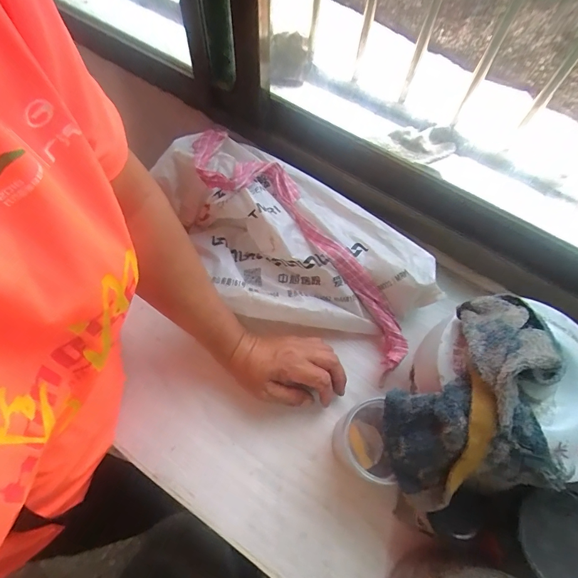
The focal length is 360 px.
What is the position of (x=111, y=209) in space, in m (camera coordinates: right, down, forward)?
(-0.123, -0.055, 0.247)

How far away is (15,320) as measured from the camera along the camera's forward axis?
7.66 inches

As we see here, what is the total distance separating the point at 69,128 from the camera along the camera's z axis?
0.671 ft

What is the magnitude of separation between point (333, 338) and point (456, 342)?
175mm

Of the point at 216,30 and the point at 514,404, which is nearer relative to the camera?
the point at 514,404

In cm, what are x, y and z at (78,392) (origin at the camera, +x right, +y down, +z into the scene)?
(-17.0, 8.3, 28.9)

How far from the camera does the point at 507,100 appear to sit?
22.91 inches

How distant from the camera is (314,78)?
684 mm

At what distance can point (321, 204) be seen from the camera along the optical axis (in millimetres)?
520

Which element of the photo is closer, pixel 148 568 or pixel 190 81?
pixel 190 81

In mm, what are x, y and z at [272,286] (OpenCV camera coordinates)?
(-22, -4, 476)

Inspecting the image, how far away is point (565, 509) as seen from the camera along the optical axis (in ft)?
1.033

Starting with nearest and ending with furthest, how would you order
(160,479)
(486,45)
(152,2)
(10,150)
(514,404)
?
(10,150), (514,404), (160,479), (486,45), (152,2)

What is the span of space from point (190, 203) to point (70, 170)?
0.894 feet

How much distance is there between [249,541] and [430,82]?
785 mm

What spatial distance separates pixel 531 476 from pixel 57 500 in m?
0.426

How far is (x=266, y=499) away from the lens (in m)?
0.416

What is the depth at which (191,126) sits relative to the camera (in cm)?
62.9

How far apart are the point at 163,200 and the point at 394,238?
0.305 m

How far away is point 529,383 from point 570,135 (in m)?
0.461

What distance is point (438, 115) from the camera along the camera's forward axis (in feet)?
2.517

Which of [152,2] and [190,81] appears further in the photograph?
[152,2]

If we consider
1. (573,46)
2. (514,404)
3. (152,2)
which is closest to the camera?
(514,404)
